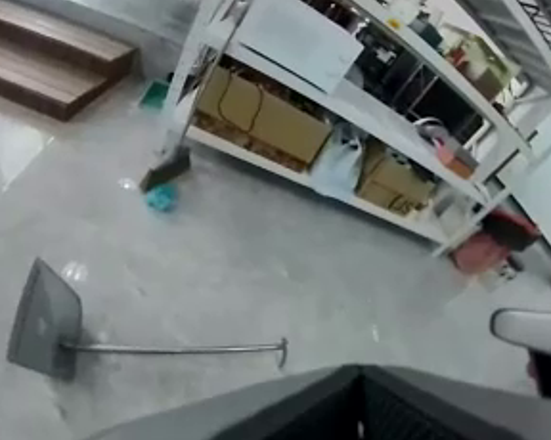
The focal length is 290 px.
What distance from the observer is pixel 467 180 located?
58.94 inches

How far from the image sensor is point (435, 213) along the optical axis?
201.8cm

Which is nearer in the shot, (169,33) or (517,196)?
(169,33)

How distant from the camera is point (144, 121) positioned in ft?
4.82

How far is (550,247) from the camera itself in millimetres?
3400

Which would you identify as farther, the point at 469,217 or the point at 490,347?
the point at 469,217

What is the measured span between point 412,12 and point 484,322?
1974 millimetres

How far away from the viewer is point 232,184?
4.761 ft

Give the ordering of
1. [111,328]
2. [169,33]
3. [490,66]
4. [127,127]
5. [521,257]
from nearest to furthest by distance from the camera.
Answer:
1. [111,328]
2. [490,66]
3. [127,127]
4. [169,33]
5. [521,257]

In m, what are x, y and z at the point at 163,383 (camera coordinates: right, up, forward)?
(-0.322, -0.437, 0.734)

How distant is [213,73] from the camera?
3.625 feet

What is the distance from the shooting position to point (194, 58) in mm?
1086

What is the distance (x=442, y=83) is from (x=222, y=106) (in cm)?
287.3

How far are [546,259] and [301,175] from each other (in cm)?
428.3

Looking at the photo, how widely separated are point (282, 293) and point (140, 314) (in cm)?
51.8

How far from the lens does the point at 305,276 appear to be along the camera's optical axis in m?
1.25

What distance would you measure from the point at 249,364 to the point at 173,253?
18.41 inches

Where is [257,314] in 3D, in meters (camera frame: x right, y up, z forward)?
(-0.072, -0.337, 1.019)

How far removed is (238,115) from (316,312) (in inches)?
34.66

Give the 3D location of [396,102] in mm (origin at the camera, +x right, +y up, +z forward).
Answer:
(1491, 1537, 3328)

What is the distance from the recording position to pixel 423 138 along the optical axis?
1.64 metres

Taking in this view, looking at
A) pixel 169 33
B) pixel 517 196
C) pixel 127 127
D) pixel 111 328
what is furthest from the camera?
pixel 517 196

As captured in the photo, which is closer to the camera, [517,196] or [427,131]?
[427,131]
